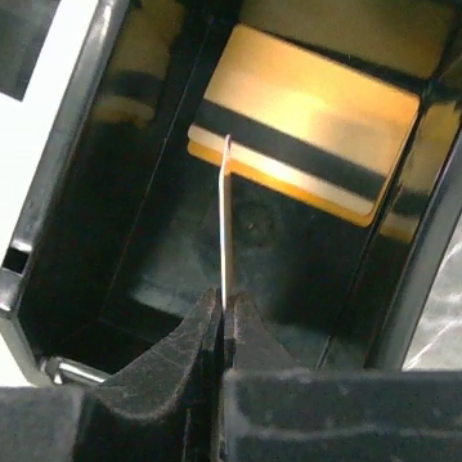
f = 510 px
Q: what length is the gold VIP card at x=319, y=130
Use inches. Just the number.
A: 3.4
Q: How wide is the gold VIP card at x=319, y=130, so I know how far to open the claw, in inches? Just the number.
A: 2.3
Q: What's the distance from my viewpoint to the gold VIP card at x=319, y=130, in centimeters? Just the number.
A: 21.4
